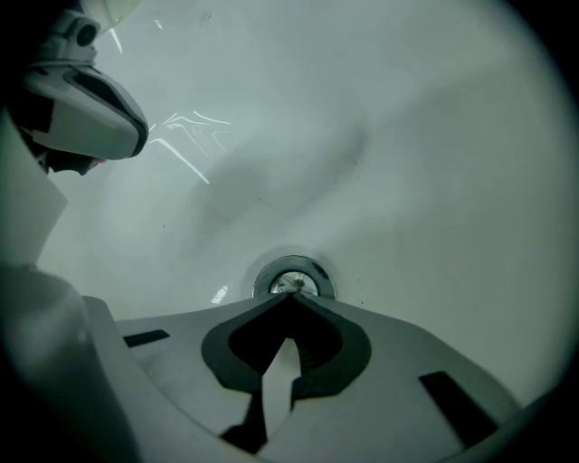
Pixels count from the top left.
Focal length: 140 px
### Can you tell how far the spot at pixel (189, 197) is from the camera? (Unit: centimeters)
The depth is 18.2 centimeters.

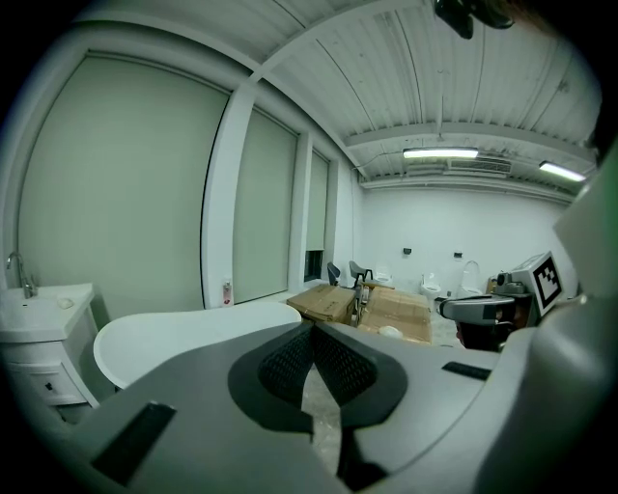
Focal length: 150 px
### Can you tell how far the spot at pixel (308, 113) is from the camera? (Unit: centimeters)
The depth is 149.6 centimeters.

